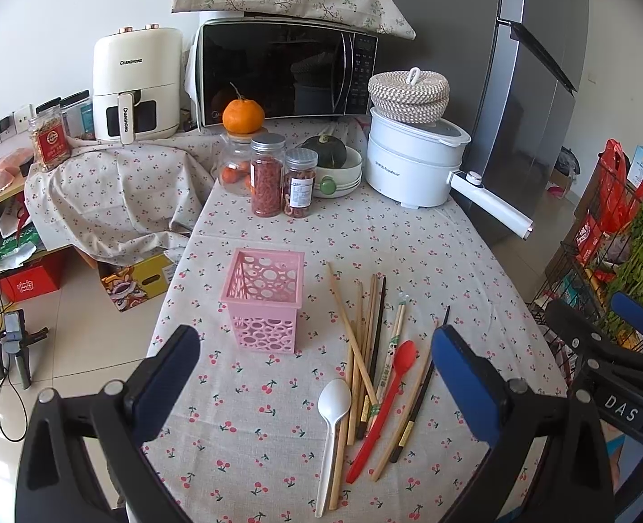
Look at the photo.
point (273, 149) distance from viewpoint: 416 mm
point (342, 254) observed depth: 456 mm
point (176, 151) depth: 537 mm
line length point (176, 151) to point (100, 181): 204 mm
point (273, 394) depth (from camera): 277 mm
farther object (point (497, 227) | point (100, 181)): Point (497, 227)
